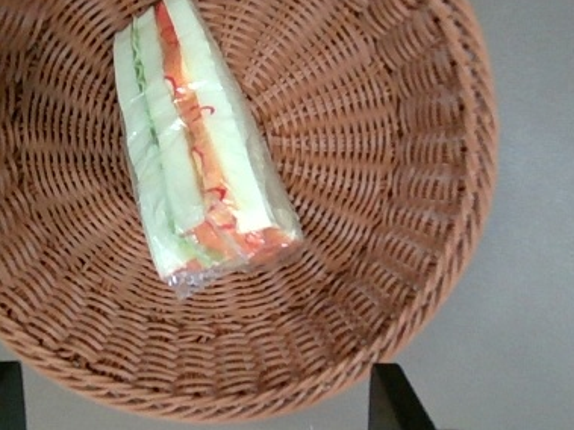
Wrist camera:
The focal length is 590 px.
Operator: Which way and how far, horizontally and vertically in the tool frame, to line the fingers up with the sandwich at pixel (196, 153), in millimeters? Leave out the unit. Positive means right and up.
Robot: [-7, 52]
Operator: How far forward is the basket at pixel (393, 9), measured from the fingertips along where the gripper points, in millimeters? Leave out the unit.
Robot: 153
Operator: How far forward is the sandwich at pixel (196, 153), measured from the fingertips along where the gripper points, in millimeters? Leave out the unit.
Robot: 80
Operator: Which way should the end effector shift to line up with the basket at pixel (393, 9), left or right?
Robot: right
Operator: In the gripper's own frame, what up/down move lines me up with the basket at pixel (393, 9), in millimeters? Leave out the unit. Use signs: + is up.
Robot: 116
